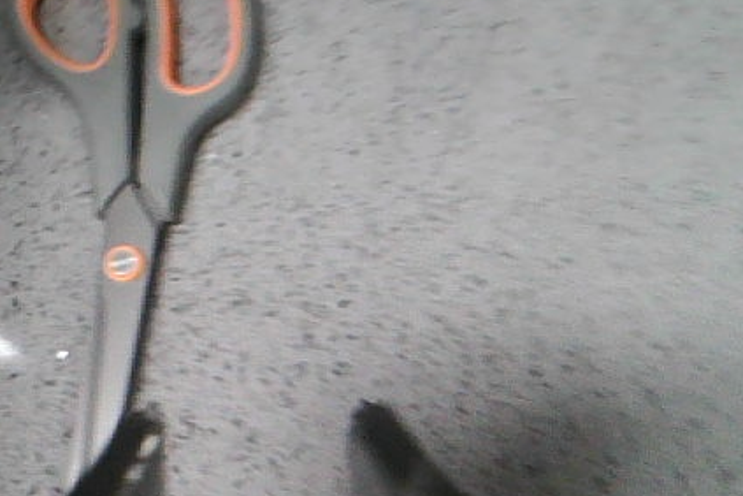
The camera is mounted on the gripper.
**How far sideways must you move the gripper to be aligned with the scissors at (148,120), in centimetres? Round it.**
3 centimetres to the left, roughly.

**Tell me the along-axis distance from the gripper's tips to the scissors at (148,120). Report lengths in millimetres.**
About 150 millimetres.

